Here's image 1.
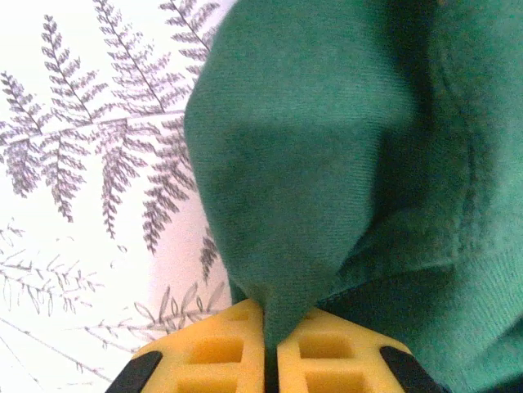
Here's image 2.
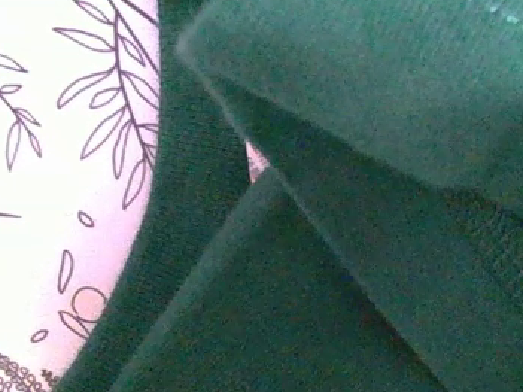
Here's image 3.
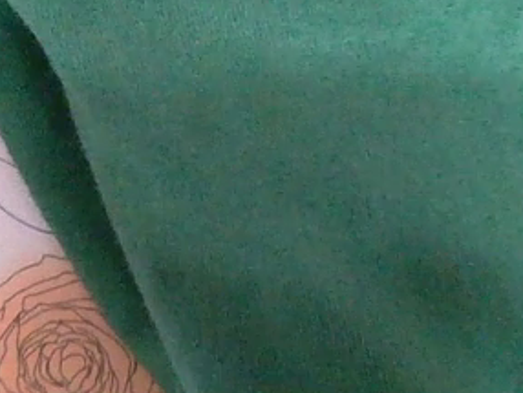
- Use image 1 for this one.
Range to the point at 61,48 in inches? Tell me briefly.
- Its depth is about 3.7 inches.
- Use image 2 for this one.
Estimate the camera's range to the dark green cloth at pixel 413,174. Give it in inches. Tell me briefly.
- It's 3.2 inches away.
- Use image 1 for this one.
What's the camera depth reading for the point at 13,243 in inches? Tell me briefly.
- Around 3.6 inches.
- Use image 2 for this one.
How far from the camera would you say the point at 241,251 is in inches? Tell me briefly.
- That's 3.5 inches.
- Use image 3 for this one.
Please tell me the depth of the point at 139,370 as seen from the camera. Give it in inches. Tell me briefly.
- About 4.9 inches.
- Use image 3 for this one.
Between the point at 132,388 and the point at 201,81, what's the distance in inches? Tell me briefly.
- Around 2.2 inches, point to point.
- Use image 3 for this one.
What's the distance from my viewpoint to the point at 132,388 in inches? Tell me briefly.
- I'd estimate 4.9 inches.
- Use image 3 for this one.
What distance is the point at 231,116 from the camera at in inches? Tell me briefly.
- Roughly 4.9 inches from the viewpoint.
